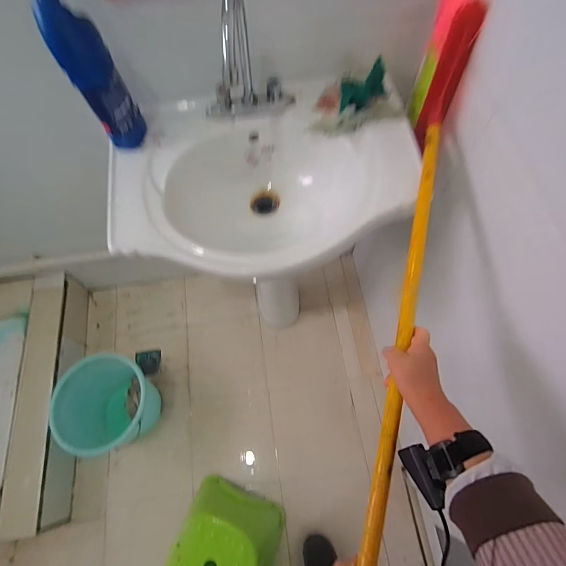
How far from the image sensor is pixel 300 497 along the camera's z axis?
1097 mm

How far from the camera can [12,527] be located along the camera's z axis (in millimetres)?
898

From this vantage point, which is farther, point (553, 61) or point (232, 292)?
point (232, 292)

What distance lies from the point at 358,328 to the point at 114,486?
3.453ft

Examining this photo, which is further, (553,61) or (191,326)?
(191,326)

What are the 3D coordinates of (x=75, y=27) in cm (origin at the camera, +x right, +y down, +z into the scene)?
(-31.4, -38.2, 48.4)

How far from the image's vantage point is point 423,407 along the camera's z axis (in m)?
0.41

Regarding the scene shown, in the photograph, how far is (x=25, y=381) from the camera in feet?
3.55

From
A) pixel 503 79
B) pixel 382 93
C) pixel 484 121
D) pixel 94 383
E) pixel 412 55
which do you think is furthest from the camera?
pixel 94 383

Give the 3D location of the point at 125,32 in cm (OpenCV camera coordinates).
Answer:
(-28.9, -45.3, 58.9)

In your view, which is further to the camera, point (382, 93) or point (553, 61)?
point (382, 93)

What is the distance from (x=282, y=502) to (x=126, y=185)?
107.6 centimetres

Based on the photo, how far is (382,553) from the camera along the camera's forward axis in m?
1.03

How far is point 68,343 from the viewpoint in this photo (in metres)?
1.16

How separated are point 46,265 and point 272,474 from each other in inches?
44.11

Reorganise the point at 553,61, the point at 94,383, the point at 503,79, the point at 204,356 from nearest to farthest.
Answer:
the point at 553,61
the point at 503,79
the point at 94,383
the point at 204,356

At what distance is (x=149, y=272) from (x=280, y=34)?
100.6cm

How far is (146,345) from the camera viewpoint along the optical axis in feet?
4.38

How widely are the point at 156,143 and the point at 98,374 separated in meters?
0.86

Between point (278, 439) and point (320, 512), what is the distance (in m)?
0.26

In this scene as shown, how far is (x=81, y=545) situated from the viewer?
1034 millimetres

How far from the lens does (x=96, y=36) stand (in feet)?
1.71

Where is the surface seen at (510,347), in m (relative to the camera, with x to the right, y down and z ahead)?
(0.375, 0.110, 0.564)
